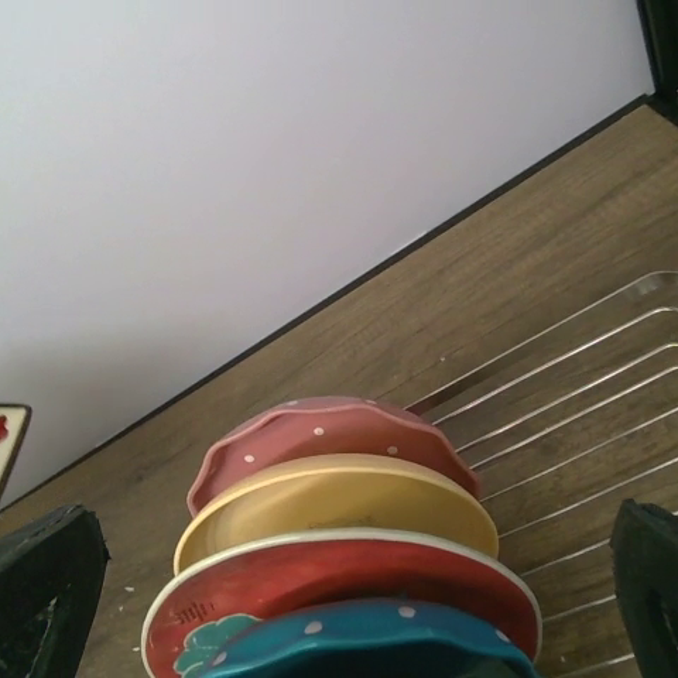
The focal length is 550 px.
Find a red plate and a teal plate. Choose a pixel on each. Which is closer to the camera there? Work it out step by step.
Red plate: at (280, 575), depth ≈ 28.0 cm
Teal plate: at (383, 636), depth ≈ 23.0 cm
Compare the depths: 23.0 < 28.0
Answer: teal plate
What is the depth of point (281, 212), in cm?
62.4
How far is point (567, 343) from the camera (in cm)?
46.5
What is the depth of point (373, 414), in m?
0.329
